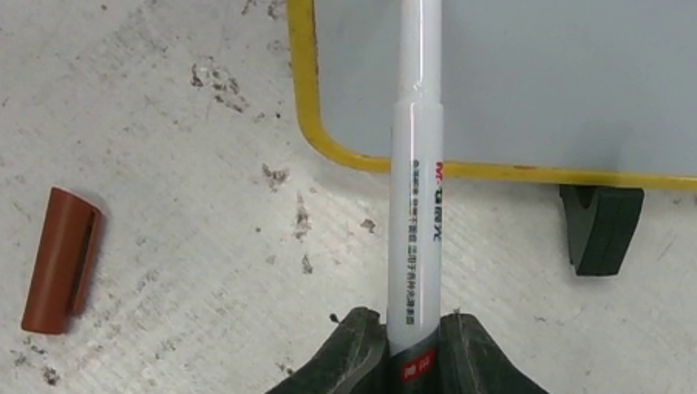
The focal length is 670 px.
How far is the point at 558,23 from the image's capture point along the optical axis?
0.482 feet

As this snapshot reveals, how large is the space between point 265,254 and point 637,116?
0.12 m

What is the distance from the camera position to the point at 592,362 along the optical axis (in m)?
0.20

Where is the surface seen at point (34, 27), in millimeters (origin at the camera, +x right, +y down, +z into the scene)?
(-98, -53, 228)

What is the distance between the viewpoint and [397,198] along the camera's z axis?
127 mm

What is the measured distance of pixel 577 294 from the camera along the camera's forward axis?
0.20 meters

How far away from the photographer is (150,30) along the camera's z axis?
0.742 ft

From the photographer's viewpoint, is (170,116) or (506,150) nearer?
(506,150)

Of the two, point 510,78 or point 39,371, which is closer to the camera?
point 510,78

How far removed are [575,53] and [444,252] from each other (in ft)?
0.26

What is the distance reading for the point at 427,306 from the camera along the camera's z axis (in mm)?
124

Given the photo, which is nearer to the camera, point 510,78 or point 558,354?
point 510,78

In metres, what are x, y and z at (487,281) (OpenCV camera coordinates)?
(0.044, 0.027, 0.205)

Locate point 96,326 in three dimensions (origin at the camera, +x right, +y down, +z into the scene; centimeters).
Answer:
(-7.4, 3.9, 20.7)

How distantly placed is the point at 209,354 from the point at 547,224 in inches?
4.39

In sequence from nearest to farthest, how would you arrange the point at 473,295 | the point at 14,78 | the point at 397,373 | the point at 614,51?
1. the point at 397,373
2. the point at 614,51
3. the point at 473,295
4. the point at 14,78

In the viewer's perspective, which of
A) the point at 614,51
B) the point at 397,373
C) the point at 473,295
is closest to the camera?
the point at 397,373

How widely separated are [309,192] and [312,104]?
0.152 feet

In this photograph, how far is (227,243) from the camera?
21.1 centimetres

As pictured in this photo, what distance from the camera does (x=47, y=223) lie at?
0.20 meters

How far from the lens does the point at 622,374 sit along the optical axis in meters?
0.20

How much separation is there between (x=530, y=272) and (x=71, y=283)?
0.14 metres

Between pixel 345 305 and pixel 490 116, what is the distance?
7.4 cm
